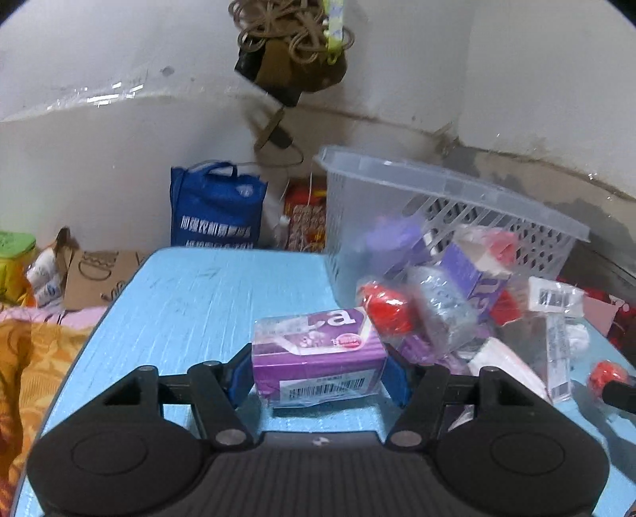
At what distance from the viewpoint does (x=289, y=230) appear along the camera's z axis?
95.1cm

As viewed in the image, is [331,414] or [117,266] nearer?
[331,414]

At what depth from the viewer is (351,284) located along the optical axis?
237mm

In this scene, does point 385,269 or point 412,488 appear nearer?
point 412,488

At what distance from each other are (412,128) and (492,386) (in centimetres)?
119.4

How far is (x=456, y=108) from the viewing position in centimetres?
107.6

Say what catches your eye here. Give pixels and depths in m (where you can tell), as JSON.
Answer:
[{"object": "tipped clear basket", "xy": [457, 187]}, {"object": "purple box", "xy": [318, 354], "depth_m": 0.127}, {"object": "blue mat", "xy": [206, 294], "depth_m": 0.252}]

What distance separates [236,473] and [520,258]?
263mm

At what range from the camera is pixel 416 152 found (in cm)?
109.5

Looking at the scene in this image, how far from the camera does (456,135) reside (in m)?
1.146

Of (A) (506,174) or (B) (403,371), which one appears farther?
(A) (506,174)

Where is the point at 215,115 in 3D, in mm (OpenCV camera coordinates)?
(-286, -469, 703)

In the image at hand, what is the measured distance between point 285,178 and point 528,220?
32.07 inches

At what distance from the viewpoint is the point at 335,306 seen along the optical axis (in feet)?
0.871

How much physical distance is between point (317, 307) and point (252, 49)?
607 mm

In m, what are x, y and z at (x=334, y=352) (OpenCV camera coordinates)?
(0.008, 0.031, 0.128)

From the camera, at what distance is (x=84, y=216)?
0.641m

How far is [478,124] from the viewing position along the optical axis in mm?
1033
